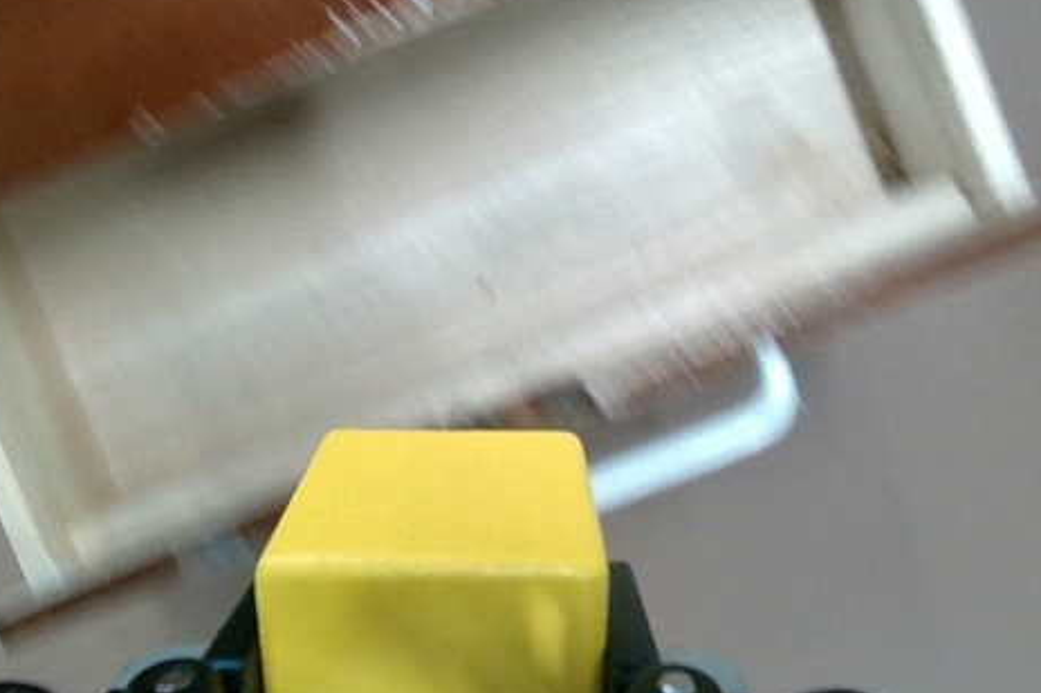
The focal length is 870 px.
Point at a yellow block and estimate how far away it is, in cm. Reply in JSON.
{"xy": [431, 575], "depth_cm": 11.9}
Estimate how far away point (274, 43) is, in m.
0.218
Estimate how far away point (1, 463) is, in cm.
27.4
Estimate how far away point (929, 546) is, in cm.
42.1
